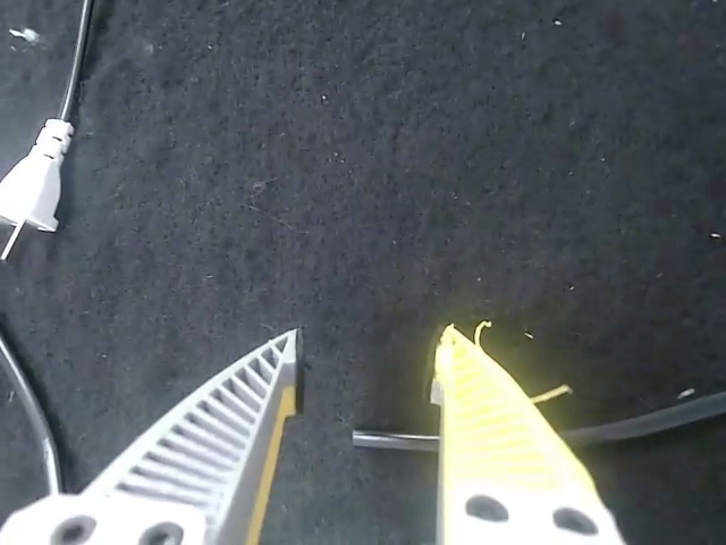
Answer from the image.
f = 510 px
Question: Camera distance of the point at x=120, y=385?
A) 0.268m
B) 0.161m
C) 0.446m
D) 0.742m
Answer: B)

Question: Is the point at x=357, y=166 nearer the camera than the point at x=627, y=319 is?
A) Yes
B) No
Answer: B)

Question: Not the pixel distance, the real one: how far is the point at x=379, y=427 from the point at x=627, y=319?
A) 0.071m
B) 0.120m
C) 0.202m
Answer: A)

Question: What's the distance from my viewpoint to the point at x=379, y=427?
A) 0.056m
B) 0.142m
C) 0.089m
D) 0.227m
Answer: B)

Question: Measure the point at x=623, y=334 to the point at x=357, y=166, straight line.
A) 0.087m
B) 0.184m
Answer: A)

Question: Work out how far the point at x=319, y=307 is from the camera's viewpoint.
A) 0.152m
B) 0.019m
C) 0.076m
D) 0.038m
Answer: A)

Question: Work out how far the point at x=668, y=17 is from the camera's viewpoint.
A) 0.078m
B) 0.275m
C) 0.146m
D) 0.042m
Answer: C)

